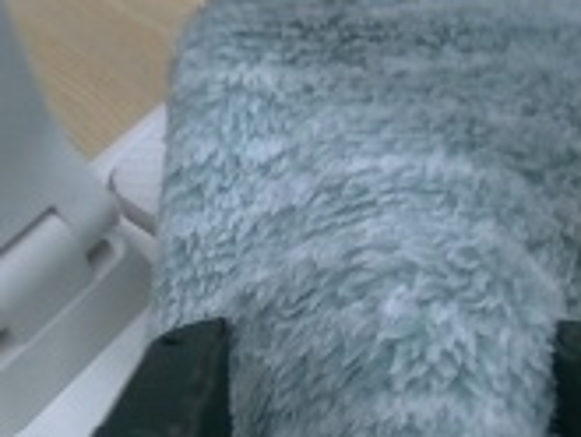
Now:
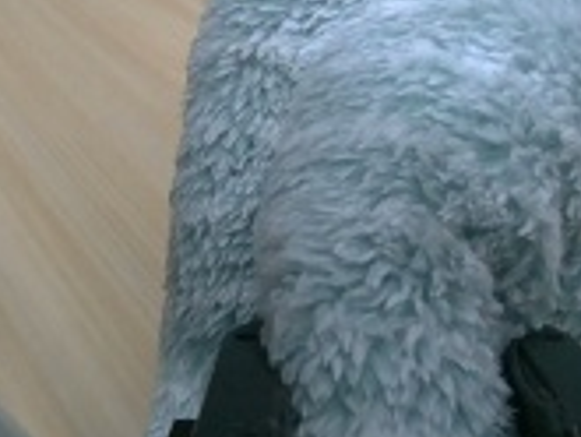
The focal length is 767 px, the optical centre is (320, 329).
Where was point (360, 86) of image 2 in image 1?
moved
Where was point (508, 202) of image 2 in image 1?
moved
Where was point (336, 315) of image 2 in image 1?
moved
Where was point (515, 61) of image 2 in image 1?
moved
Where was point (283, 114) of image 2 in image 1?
moved
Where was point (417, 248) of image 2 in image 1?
moved
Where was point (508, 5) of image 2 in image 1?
moved
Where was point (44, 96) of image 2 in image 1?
out of view
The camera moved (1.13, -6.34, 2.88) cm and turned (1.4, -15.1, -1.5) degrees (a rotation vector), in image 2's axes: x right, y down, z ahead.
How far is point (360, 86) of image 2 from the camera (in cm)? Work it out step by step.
Match in image 1: it moved, so can't triangulate
Depth by eye ~ 8.6 cm
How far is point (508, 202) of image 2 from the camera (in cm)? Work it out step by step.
Match in image 1: it moved, so can't triangulate
Depth by eye ~ 8.0 cm
